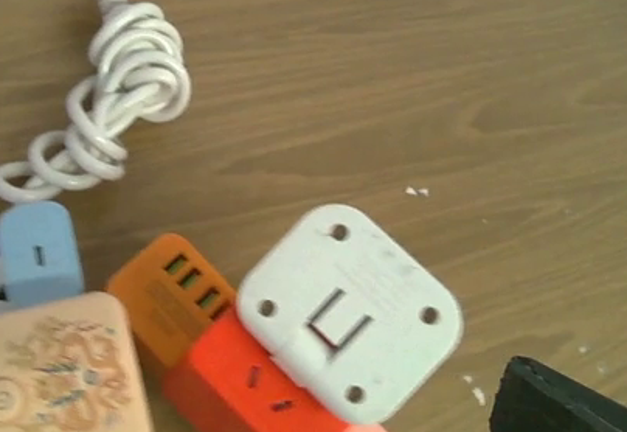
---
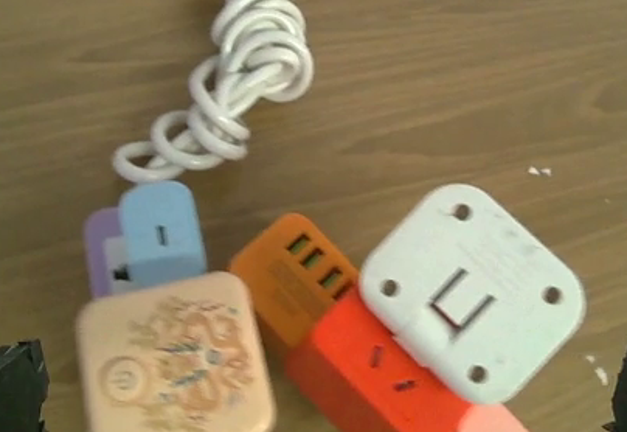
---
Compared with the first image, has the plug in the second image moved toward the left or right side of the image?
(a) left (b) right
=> b
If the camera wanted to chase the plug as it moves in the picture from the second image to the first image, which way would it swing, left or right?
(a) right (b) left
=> b
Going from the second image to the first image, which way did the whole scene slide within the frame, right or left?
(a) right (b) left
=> b
